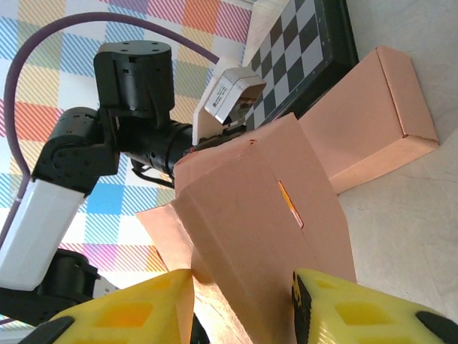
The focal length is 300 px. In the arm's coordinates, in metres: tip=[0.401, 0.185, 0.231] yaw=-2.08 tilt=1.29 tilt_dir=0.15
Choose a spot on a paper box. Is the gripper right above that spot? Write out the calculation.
Paper box: at (370, 126)
Going straight down, the gripper lands at: (241, 284)
Gap right in the image ≈ -0.079 m (measured in the arm's xy plane; from this camera angle, the point appears right of the landing spot)
Gap up in the image ≈ 0.146 m
Image right, in the arm's axes = (cos(yaw), sin(yaw)) = (cos(-2.08), sin(-2.08)) = (-0.487, -0.873)
Image up, in the arm's axes = (-sin(yaw), cos(yaw)) = (0.873, -0.487)
Move = gap right * image right + gap up * image up = -0.079 * (-0.487, -0.873) + 0.146 * (0.873, -0.487) = (0.166, -0.002) m
Goal = tip + move = (0.401, 0.185) + (0.166, -0.002) = (0.567, 0.183) m
Length of the move = sqrt(0.166^2 + (-0.002)^2) = 0.166 m
Lined up (within 0.02 m)? 0.166 >= 0.02, so no
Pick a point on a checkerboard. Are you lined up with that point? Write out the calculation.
Checkerboard: at (306, 53)
Going straight down, the gripper lands at: (241, 284)
Gap right in the image ≈ -0.153 m (measured in the arm's xy plane; from this camera angle, the point appears right of the landing spot)
Gap up in the image ≈ 0.306 m
Image right, in the arm's axes = (cos(yaw), sin(yaw)) = (cos(-2.08), sin(-2.08)) = (-0.487, -0.873)
Image up, in the arm's axes = (-sin(yaw), cos(yaw)) = (0.873, -0.487)
Move = gap right * image right + gap up * image up = -0.153 * (-0.487, -0.873) + 0.306 * (0.873, -0.487) = (0.342, -0.015) m
Goal = tip + move = (0.401, 0.185) + (0.342, -0.015) = (0.743, 0.170) m
Length of the move = sqrt(0.342^2 + (-0.015)^2) = 0.342 m
Lined up (within 0.02 m)? 0.342 >= 0.02, so no
